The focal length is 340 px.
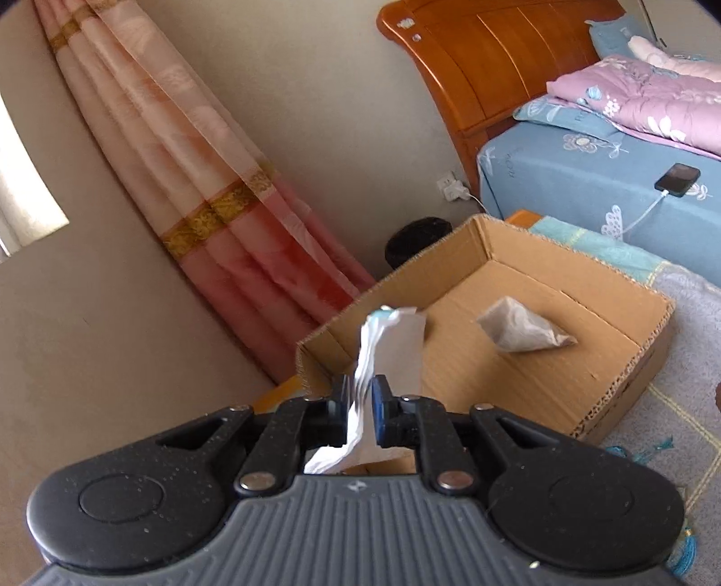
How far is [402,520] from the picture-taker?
0.050 metres

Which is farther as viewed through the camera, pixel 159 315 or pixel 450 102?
pixel 450 102

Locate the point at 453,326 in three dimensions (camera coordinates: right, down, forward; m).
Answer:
(0.100, 0.024, 0.335)

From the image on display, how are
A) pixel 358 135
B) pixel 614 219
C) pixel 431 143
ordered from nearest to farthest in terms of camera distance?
pixel 614 219
pixel 358 135
pixel 431 143

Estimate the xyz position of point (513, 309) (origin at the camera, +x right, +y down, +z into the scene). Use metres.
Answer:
(0.120, 0.005, 0.238)

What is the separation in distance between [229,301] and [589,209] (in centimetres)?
88.6

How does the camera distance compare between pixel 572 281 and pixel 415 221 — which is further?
pixel 415 221

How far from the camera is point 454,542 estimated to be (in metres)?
0.044

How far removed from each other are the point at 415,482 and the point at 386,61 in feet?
4.122

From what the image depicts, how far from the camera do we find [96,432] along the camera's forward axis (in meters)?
0.231

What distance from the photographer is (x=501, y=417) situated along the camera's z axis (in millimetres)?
84

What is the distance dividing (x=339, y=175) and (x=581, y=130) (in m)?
0.799

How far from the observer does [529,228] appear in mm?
403

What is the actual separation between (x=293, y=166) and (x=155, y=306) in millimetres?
700

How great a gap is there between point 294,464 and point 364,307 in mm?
283

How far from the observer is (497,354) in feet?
0.916

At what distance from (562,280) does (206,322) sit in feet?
2.150

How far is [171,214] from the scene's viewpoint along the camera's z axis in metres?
0.618

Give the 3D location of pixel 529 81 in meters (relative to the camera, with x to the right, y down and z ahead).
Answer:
(0.646, -0.824, 0.923)

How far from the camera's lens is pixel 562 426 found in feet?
0.649

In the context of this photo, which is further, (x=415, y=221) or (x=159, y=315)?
(x=415, y=221)

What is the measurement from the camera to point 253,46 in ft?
2.648

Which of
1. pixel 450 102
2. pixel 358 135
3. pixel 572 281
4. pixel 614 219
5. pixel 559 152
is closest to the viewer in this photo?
pixel 572 281
